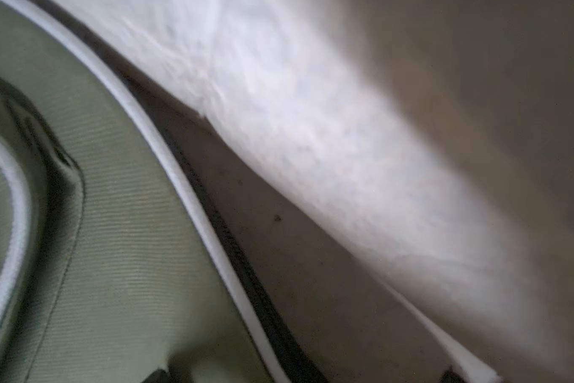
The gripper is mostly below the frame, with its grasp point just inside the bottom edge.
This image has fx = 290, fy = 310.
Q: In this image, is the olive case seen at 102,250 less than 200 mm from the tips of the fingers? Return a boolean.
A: true
